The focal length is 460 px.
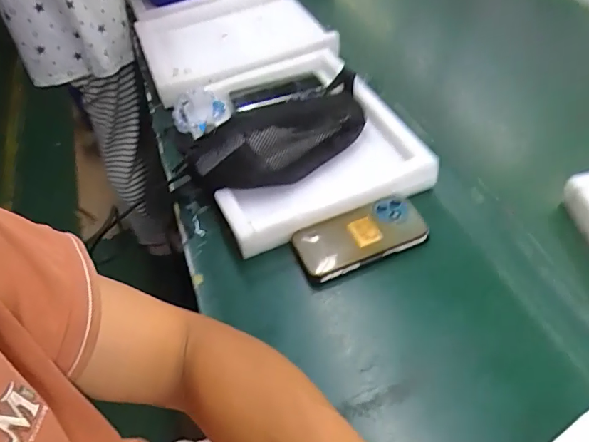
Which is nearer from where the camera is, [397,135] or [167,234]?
[397,135]

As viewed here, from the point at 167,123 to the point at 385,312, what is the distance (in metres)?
0.49

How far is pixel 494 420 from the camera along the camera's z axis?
17.52 inches

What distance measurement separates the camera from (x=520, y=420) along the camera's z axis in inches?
17.42

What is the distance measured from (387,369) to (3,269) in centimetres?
36.4

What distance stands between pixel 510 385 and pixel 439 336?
0.08m

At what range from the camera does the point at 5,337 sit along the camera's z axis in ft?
0.78

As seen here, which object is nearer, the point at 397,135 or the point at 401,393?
the point at 401,393

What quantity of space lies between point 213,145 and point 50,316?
1.377 feet

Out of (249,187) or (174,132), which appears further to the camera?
(174,132)

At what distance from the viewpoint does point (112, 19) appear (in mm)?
969

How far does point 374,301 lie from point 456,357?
102 mm

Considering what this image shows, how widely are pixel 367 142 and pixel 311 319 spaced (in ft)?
0.91

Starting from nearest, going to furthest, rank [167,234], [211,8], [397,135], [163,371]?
[163,371], [397,135], [211,8], [167,234]

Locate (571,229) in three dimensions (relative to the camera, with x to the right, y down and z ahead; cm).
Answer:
(36.0, 1.1, 59.8)

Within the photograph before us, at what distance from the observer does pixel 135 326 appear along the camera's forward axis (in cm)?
31.6

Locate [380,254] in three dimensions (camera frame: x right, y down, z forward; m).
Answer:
(0.105, 0.040, 0.562)

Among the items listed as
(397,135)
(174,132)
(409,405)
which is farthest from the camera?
(174,132)

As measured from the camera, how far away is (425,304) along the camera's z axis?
1.640ft

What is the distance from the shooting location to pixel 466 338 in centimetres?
48.3

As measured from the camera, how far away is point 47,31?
931 millimetres

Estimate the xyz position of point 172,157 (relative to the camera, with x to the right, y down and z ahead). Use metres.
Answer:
(-0.196, -0.103, 0.740)

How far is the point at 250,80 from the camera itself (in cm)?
83.8
